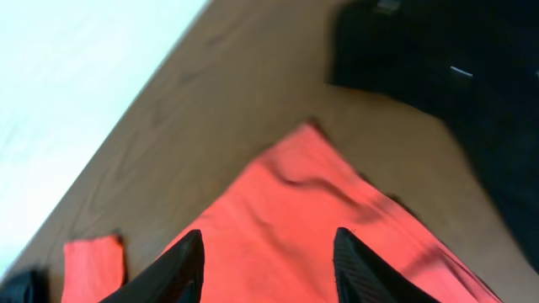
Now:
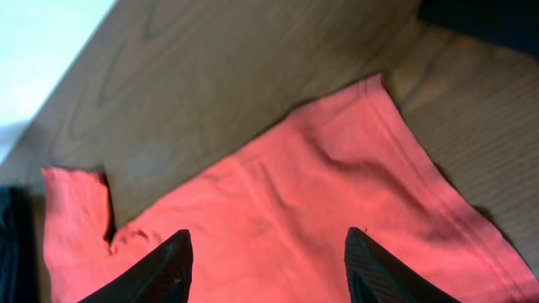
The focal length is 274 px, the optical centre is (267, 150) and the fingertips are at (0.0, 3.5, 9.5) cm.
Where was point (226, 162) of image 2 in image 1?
[217, 202]
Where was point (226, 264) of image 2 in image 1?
[224, 286]
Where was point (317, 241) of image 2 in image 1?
[287, 246]
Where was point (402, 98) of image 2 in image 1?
[328, 132]
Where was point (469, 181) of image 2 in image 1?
[380, 178]
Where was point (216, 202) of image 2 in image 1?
[212, 236]
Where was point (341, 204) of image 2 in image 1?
[301, 212]
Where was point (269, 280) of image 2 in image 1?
[259, 290]
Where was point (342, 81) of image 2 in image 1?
[288, 128]
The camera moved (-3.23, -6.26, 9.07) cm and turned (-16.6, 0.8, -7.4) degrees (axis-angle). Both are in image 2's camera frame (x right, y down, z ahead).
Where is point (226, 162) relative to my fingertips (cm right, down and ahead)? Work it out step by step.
Same point in image 1: (217, 202)
Lens distortion: small
Without the rotation = (217, 202) rotated by (16.6, -0.8, 7.4) degrees = (212, 115)
Disparity in y = 115 - 162 = -47 px
Pixels from centre = 115 - 150 = -35 px
Depth = (focal length × move down - pixels from centre × move ahead) / disparity = (274 × (-6.26) - (-35) × 9.07) / (-47) = (-1715.24 - (-317.45)) / (-47) = -1397.79 / (-47) = 29.7 cm
Right of the camera = (x - centre x) × depth / focal length = (226 - 267) × 29.7 / 274 = -4.4 cm
Down from the camera = (y - centre y) × depth / focal length = (162 - 150) × 29.7 / 274 = 1.3 cm
From the fingertips = (right, down, depth) - fingertips = (-4.4, 1.3, 29.7) - (0.0, 3.5, 9.5) = (-4.4, -2.2, 20.2) cm
Would closing now pinch that exact spot? no
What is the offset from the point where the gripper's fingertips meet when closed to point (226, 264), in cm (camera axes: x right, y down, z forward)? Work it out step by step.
Same point in image 1: (224, 286)
Lens distortion: small
Without the rotation = (224, 286) rotated by (16.6, -0.8, 7.4) degrees = (213, 192)
Disparity in y = 192 - 264 = -72 px
Pixels from centre = 192 - 150 = 42 px
Depth = (focal length × move down - pixels from centre × move ahead) / disparity = (274 × (-6.26) - 42 × 9.07) / (-72) = (-1715.24 - 380.94) / (-72) = -2096.18 / (-72) = 29.1 cm
Right of the camera ≈ -4.3 cm
Down from the camera ≈ 12.3 cm
From the fingertips = (right, down, depth) - fingertips = (-4.3, 12.3, 29.1) - (0.0, 3.5, 9.5) = (-4.3, 8.8, 19.6) cm
Would closing now pinch that exact spot? no
